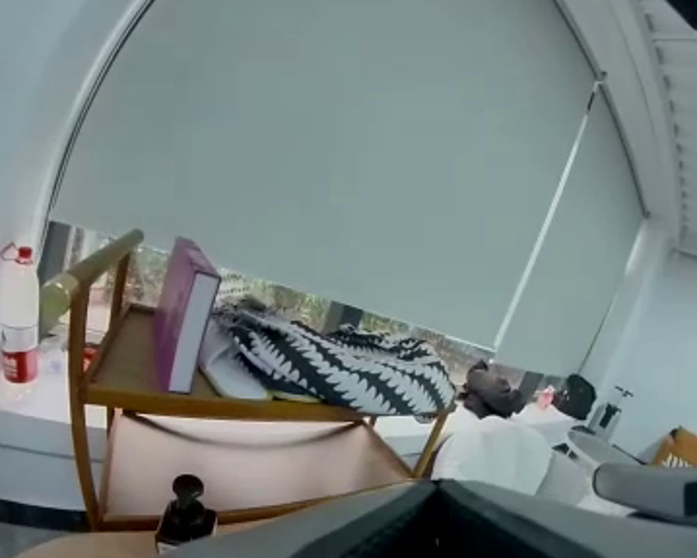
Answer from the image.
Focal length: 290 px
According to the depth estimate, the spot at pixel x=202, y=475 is 47.3 cm from the camera.
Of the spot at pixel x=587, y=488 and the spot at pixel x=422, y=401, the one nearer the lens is the spot at pixel x=422, y=401.
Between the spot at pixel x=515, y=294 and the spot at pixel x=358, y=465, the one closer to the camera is the spot at pixel x=358, y=465.
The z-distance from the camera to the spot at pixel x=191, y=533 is 26.8 cm.
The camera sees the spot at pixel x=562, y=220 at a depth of 138.4 cm.
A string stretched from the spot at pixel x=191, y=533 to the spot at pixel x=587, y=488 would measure 152.6 cm.
